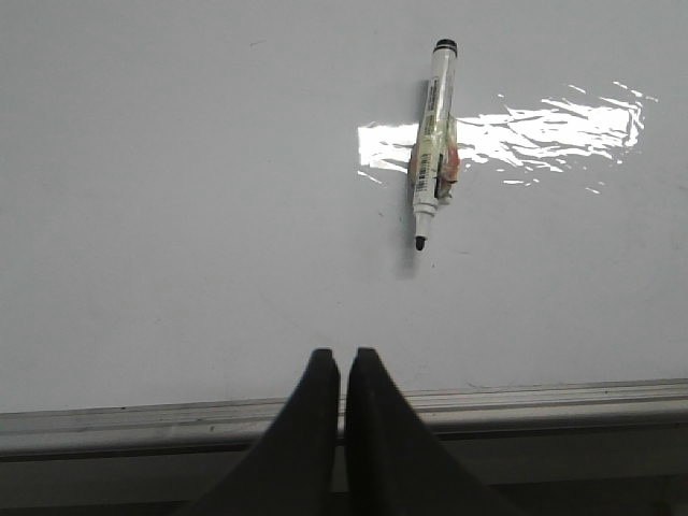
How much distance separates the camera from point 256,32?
36.8 centimetres
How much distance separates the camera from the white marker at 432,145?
31.0 centimetres
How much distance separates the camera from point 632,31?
36.4 centimetres
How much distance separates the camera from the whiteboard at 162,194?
32.9 centimetres
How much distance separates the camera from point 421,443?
7.8 centimetres
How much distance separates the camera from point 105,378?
29.2 centimetres
